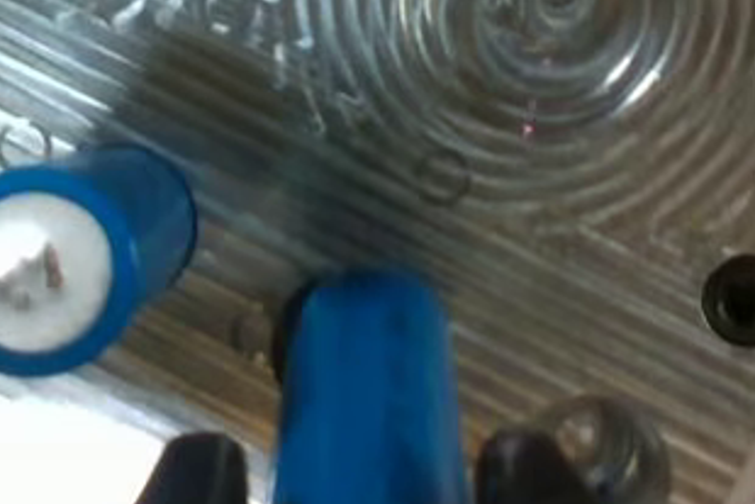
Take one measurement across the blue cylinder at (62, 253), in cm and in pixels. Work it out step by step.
Physical size ≈ 1.7 cm
Endpoints: (41, 167), (90, 361)
Size in the image = √((90 − 41)² + (361 − 167)²) = 200 px
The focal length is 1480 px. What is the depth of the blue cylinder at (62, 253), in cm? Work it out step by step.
Distance from the camera = focal length × physical size / size in the image = 1480 × 1.7 / 200 = 12.6 cm
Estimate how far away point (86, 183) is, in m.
0.127
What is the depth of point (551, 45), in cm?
16.9
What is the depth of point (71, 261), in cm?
12.5
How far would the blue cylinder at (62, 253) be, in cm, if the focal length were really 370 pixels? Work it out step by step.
Distance from the camera = focal length × physical size / size in the image = 370 × 1.7 / 200 = 3.1 cm
